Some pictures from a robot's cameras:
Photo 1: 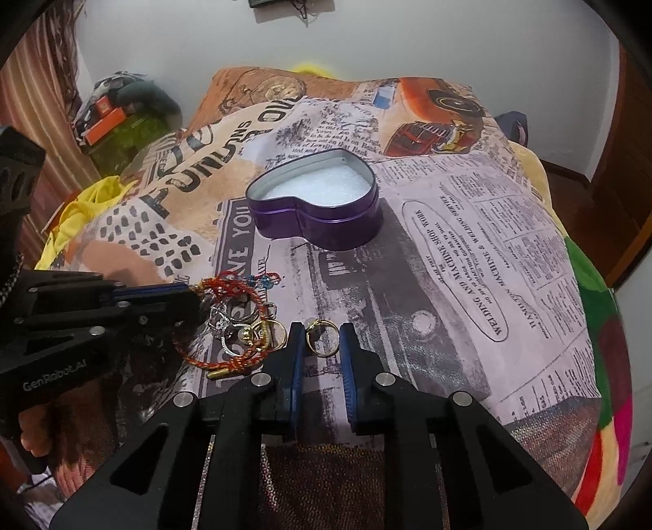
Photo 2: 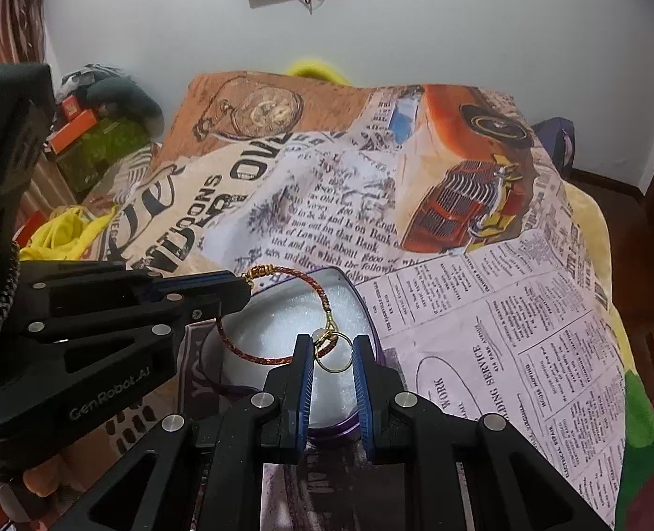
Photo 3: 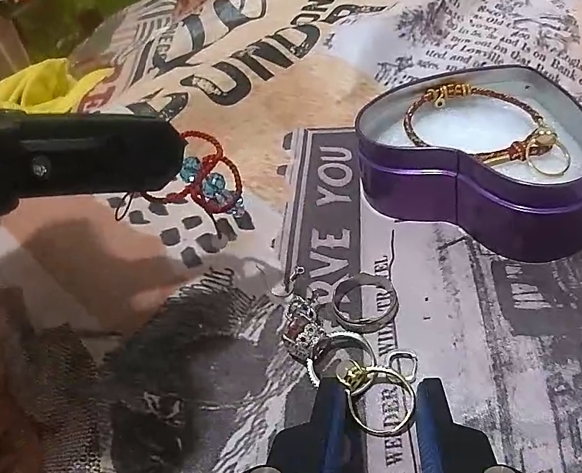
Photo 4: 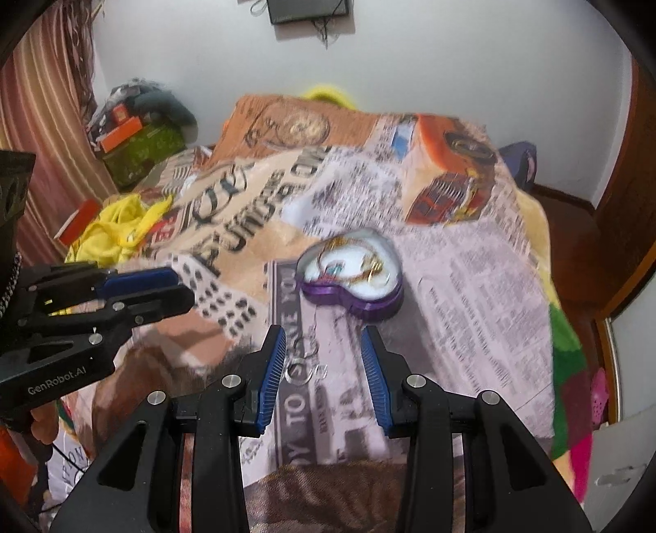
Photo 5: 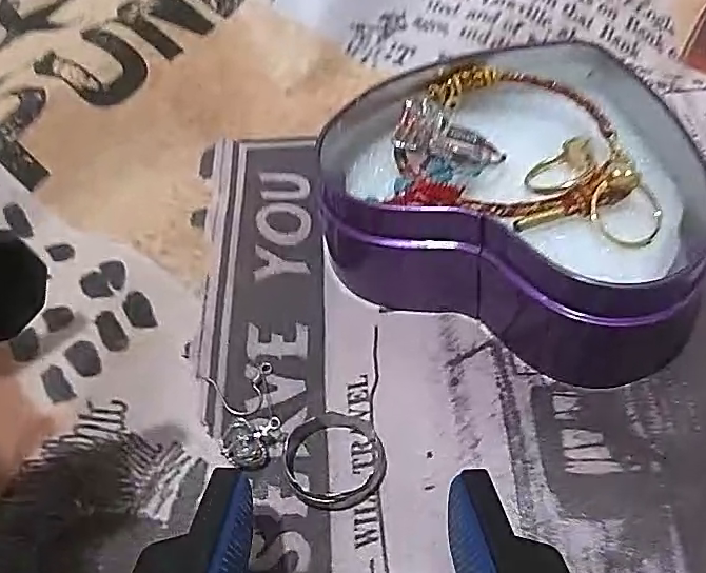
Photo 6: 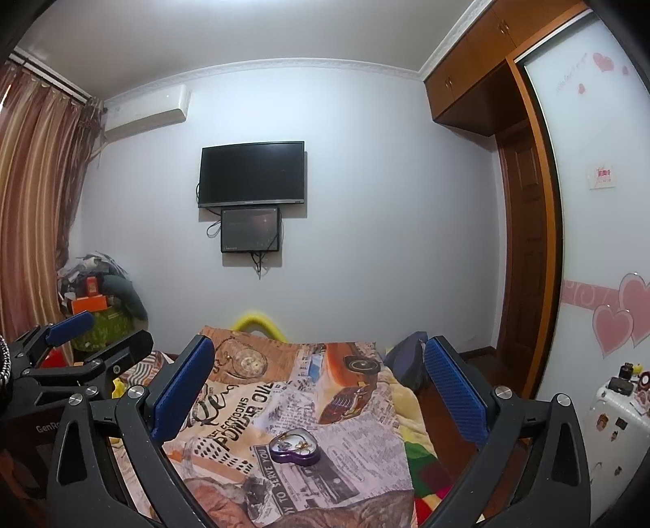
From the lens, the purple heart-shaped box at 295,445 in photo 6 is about 16.9 inches away.
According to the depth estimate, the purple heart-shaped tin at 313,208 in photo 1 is 6.1 inches from the camera.
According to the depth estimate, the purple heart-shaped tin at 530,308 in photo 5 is 5.5 inches from the camera.
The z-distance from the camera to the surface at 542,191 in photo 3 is 5.0 inches.
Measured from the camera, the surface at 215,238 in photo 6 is 64.6 inches away.
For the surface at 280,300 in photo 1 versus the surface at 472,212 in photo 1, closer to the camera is the surface at 280,300 in photo 1.
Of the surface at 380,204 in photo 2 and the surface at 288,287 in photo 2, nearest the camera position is the surface at 288,287 in photo 2.
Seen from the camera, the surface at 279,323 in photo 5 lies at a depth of 6.6 inches.
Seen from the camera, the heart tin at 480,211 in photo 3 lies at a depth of 5.8 inches.
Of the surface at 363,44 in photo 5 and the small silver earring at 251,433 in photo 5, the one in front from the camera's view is the small silver earring at 251,433 in photo 5.
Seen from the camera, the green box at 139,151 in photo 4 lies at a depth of 44.1 inches.
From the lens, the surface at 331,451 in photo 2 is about 5.0 inches away.
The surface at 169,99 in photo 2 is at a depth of 49.2 inches.
